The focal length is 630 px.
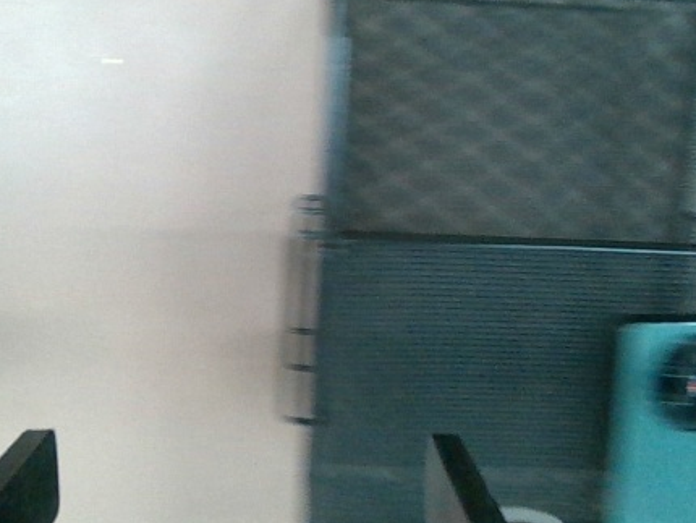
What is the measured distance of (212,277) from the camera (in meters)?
0.40

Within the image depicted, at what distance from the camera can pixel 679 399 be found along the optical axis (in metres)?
0.29

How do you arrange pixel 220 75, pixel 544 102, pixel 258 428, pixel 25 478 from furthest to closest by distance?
pixel 258 428
pixel 544 102
pixel 220 75
pixel 25 478

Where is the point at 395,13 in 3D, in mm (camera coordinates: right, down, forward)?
(29, -152, 378)

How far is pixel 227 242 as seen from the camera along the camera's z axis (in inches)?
15.75

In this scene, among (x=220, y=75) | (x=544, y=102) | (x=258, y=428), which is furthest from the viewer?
(x=258, y=428)

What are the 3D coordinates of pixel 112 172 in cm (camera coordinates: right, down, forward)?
(-14.9, -5.6, 38.3)

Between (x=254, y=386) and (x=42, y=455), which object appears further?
(x=254, y=386)

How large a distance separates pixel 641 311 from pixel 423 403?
171 millimetres

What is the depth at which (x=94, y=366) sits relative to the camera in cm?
40.9

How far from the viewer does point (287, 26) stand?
14.73 inches

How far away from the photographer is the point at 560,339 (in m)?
0.31

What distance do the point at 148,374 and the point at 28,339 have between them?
0.08 metres

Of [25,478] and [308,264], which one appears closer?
[25,478]

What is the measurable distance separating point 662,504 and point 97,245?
1.109 ft

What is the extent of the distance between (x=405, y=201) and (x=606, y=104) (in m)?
0.14

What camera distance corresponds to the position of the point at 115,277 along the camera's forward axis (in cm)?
39.8

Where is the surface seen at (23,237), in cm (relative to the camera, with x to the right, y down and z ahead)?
(-20.9, -1.5, 38.5)

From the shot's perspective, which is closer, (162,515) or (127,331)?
(127,331)

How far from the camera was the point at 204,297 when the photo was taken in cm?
40.6

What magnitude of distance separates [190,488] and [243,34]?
0.31m

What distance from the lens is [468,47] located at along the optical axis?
0.39 metres

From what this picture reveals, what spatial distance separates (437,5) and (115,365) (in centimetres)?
31.0
